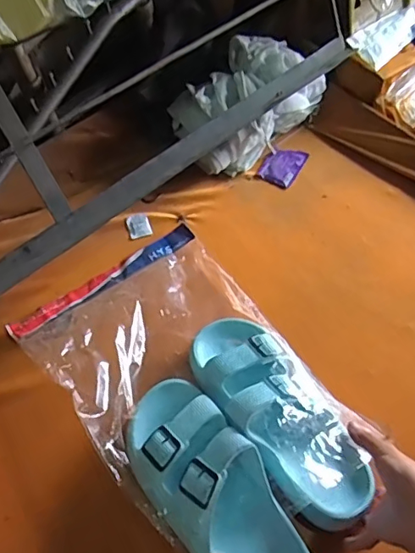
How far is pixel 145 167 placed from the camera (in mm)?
623

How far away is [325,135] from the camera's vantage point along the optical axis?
32.61 inches

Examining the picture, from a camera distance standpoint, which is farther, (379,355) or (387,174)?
(387,174)

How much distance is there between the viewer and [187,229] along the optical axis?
72.8 centimetres

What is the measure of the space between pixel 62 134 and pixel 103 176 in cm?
8.8

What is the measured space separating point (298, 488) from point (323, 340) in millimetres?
196

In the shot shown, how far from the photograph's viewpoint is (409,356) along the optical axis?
25.14 inches

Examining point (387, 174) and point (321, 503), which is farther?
point (387, 174)

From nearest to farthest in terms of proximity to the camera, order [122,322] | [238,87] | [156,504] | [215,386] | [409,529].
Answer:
[409,529] → [156,504] → [215,386] → [122,322] → [238,87]

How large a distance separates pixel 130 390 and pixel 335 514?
24.7 centimetres

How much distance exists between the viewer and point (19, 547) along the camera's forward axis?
511 mm

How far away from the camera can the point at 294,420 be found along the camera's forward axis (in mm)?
499

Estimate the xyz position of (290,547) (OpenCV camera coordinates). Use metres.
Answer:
(0.077, 0.253, 0.490)

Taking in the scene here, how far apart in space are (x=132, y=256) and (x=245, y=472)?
1.037 ft

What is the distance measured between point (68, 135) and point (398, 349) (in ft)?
1.771

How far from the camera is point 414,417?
595 mm

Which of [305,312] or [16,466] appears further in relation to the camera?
[305,312]

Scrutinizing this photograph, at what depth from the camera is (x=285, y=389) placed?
1.745ft

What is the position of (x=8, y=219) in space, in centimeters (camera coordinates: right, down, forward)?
(-27.9, -8.0, 72.8)

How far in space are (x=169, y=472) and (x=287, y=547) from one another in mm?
129

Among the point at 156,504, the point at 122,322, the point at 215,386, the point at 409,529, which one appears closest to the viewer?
the point at 409,529

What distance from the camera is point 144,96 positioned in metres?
0.792

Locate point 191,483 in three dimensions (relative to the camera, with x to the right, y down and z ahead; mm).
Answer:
(-14, 190, 480)
